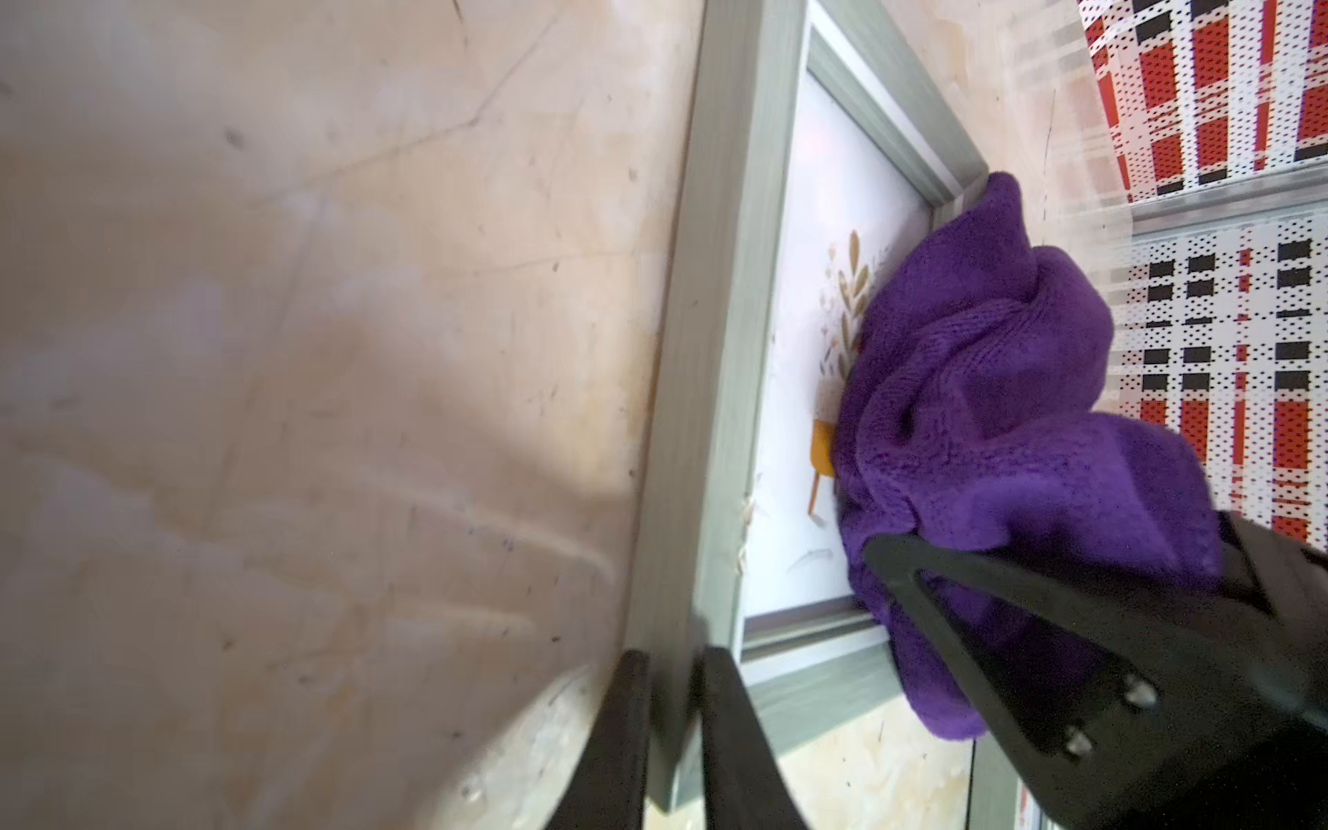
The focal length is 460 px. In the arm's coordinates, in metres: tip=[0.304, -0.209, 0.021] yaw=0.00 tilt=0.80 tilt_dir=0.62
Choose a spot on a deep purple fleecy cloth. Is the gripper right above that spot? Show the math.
Deep purple fleecy cloth: at (979, 459)
Where the gripper would land: (668, 672)
Error right in the picture ≈ 0.076 m
Error up in the picture ≈ 0.038 m
Picture right, in the arm's axes = (cos(yaw), sin(yaw)) = (cos(0.00), sin(0.00)) = (1.000, 0.000)
Picture up, in the arm's axes = (-sin(yaw), cos(yaw)) = (0.000, 1.000)
Move = error right · picture right + error up · picture up = 0.076 · (1.000, 0.000) + 0.038 · (0.000, 1.000) = (0.076, 0.038) m
New position = tip + move = (0.304, -0.209) + (0.076, 0.038) = (0.380, -0.171) m
Distance to move = √(0.076² + 0.038²) = 0.085 m
Lined up (within 0.02 m)? 0.085 ≥ 0.02, so no
